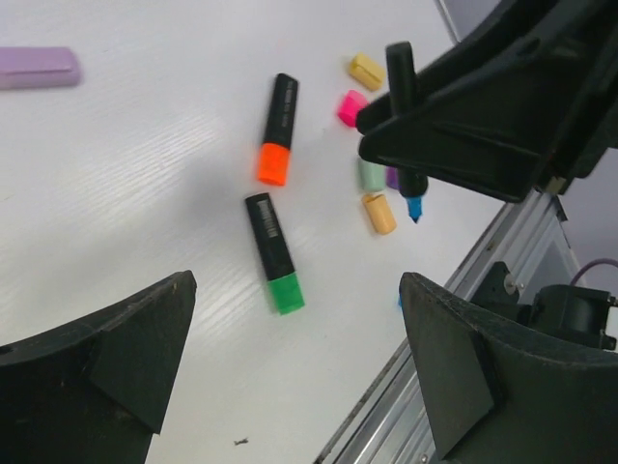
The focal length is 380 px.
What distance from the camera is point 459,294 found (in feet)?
1.560

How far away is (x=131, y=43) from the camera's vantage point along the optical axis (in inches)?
11.04

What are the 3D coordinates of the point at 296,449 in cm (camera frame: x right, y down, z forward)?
(-1.3, 18.8, 33.3)

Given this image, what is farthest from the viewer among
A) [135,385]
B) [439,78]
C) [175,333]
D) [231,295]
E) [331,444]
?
[331,444]

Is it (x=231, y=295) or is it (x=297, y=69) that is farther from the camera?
(x=297, y=69)

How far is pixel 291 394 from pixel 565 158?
0.275 m

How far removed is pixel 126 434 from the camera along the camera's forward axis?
0.097m

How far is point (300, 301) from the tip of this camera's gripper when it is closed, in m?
0.185

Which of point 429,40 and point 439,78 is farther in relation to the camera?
point 429,40

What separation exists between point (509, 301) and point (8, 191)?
0.568 meters

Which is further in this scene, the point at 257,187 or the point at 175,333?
the point at 257,187

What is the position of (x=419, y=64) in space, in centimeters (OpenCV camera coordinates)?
(13.6, -21.9, 47.5)

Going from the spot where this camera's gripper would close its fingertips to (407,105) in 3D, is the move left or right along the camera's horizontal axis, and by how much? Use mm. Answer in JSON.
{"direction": "right", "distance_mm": 50}

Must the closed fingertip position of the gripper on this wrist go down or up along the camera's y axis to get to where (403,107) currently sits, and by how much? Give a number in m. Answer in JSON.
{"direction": "up", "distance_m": 0.076}

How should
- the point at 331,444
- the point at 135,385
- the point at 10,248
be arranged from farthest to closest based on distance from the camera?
the point at 331,444 > the point at 10,248 > the point at 135,385

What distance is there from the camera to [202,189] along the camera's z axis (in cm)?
30.3

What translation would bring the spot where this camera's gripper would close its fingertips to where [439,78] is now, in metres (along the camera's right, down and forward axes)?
(0.071, -0.097, 0.041)

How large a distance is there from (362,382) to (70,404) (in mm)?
342

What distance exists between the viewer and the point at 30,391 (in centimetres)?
6.5

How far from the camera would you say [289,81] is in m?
0.344

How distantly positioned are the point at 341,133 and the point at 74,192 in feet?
0.814

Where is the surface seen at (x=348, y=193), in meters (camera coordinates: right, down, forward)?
(0.037, -0.045, 0.390)

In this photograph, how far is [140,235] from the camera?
0.274m

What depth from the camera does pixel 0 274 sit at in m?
0.227

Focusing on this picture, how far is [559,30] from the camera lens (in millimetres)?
141

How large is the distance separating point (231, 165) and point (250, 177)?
0.064 ft

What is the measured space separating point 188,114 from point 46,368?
26.8 centimetres
